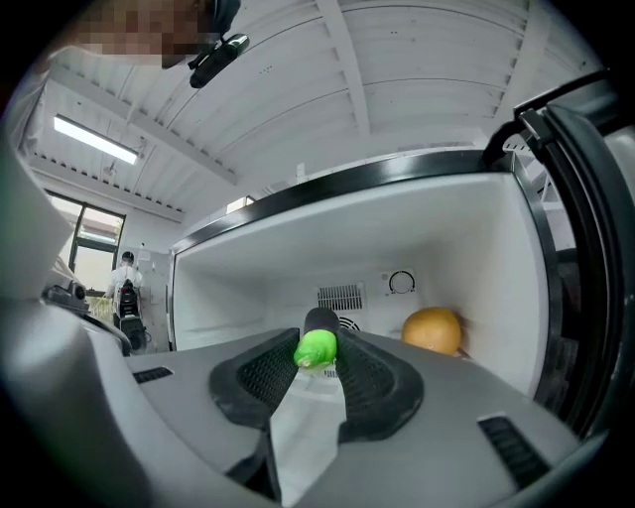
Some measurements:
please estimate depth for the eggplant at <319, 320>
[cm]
11.1 cm

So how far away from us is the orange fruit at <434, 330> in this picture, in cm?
11.7 cm

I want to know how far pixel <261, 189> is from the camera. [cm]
189.0 cm

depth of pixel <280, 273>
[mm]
301 mm

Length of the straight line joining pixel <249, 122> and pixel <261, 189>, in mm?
851 mm

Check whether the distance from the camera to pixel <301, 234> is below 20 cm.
yes

